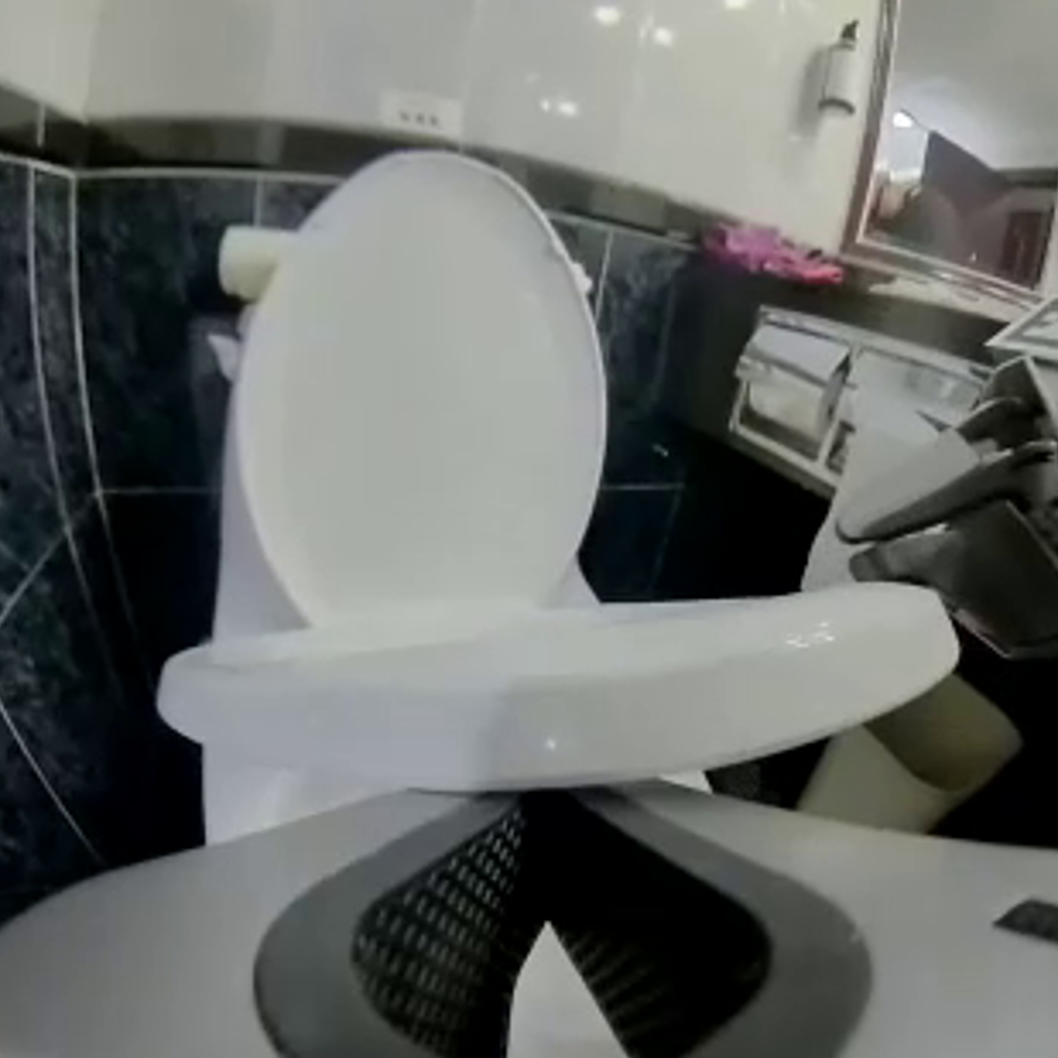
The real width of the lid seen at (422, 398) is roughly 0.35 meters.
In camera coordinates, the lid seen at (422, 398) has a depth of 0.47 meters.
